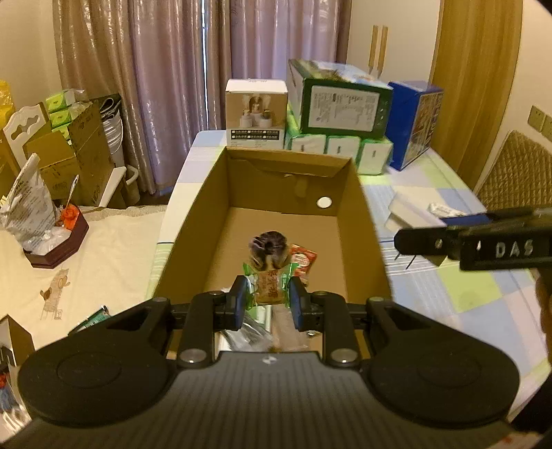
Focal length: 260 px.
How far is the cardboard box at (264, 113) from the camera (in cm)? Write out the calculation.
Real size ≈ 13.2 cm
Edge pixels: (225, 112), (286, 114)
Size in pixels = √((286 − 225)² + (114 − 112)²) = 61 px
Distance from the camera = focal length × real size / size in pixels = 260 × 13.2 / 61 = 56.3 cm
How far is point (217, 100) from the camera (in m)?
1.398
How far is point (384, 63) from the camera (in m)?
0.901
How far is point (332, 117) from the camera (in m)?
0.512
